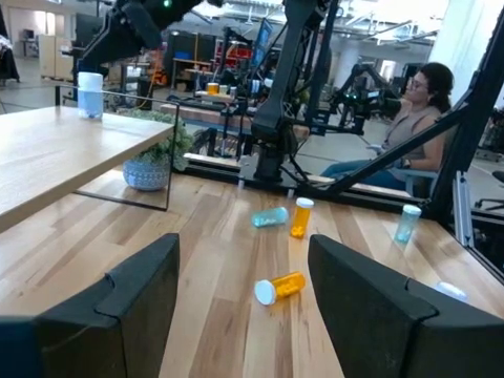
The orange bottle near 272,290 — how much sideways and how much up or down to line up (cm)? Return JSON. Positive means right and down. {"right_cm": 4.8, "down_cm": 17.7}
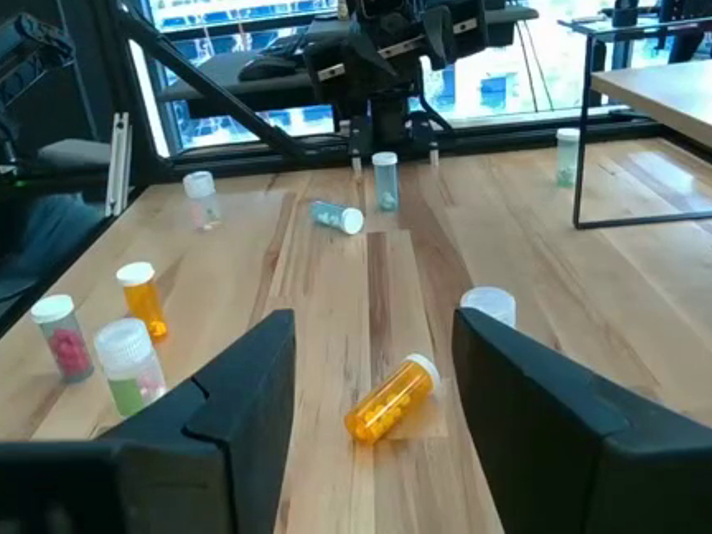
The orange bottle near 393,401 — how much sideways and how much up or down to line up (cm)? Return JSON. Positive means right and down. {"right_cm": 2.5, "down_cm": 14.6}
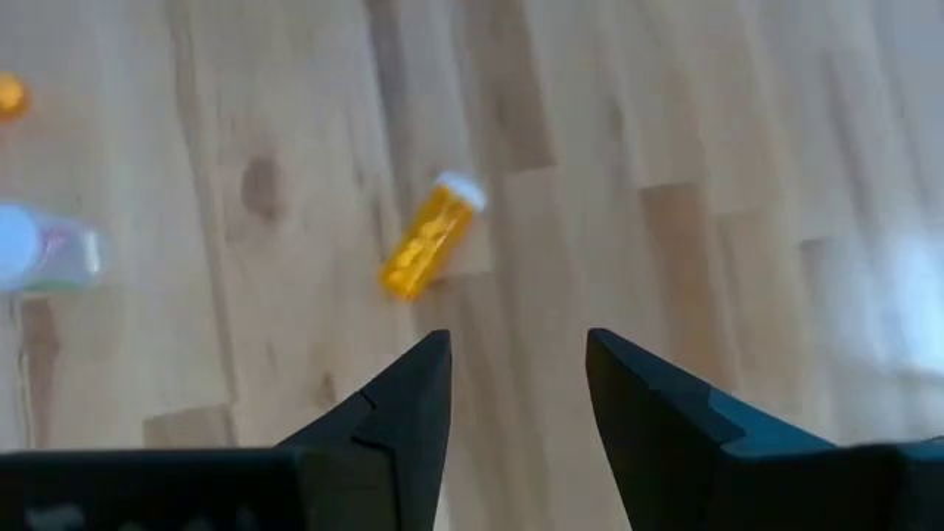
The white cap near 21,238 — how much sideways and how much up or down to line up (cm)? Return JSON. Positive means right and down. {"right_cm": -17.9, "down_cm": -0.5}
